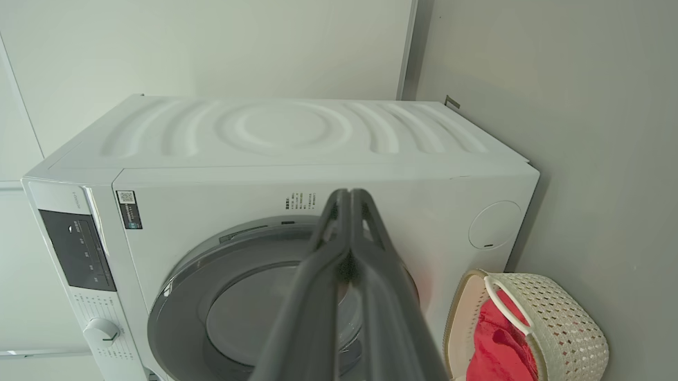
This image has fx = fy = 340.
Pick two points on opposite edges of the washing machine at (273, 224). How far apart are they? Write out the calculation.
True size: about 73.7 cm
Edge pixels: (67, 294), (505, 146)
Apparent size = sqrt((505 - 67)^2 + (294 - 146)^2) = 462 px
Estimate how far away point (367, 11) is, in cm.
93.4
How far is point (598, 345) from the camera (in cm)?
44.2
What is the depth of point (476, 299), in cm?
62.2
